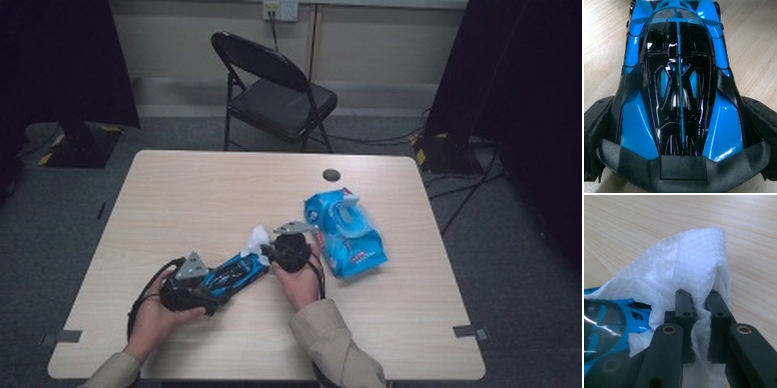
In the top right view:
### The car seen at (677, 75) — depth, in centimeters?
8.6

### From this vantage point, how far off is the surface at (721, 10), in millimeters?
172

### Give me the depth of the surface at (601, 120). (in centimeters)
6.7

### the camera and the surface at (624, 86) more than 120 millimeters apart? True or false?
False

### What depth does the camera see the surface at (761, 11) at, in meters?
0.177

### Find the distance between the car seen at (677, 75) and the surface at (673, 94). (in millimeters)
10

